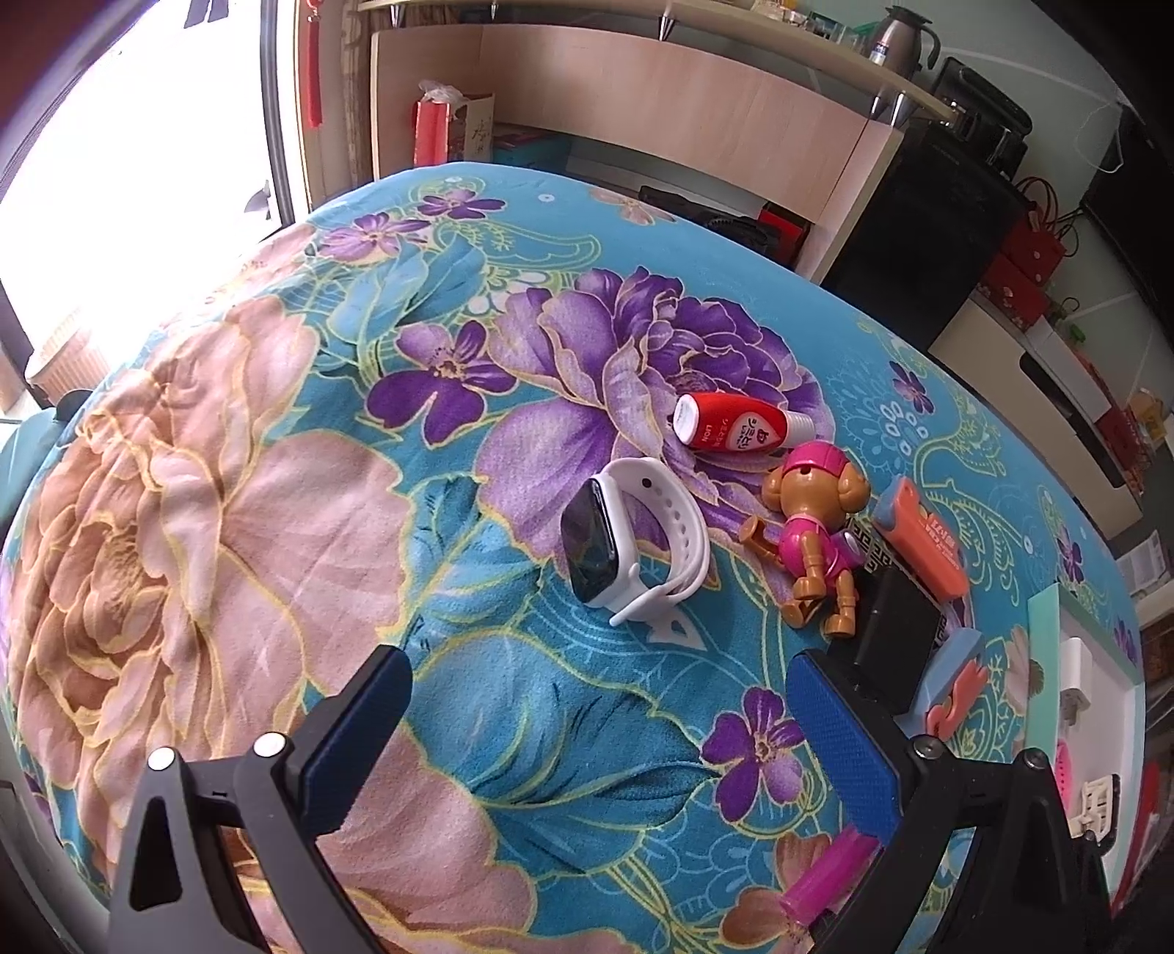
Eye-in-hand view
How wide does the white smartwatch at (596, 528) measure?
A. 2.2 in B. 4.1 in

A

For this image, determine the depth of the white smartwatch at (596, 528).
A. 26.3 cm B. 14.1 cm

B

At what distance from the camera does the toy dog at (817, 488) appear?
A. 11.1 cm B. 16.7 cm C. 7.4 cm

B

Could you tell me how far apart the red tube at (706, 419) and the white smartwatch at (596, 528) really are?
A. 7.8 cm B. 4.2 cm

A

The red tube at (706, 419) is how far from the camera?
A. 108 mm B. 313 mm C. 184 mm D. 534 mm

C

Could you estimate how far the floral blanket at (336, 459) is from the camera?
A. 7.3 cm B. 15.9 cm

B

